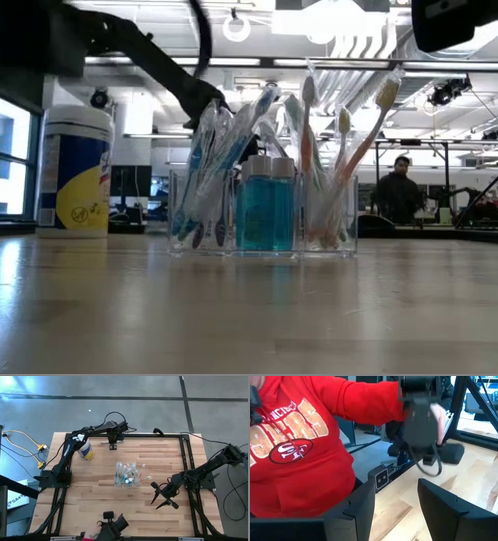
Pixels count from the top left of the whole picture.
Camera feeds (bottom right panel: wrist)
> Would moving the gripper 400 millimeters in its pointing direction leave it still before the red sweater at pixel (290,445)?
No
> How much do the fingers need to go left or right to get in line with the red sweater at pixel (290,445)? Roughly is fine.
Left: 23 centimeters
